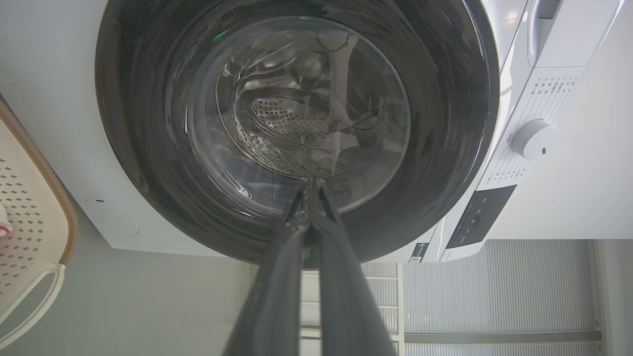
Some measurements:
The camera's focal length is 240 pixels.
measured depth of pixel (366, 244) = 410 mm
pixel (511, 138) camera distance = 348 mm
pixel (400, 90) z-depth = 296 mm
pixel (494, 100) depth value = 273 mm
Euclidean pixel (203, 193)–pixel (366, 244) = 283 mm
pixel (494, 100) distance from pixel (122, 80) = 437 mm
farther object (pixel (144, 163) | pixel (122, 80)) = pixel (144, 163)
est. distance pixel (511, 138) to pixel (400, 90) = 197 mm
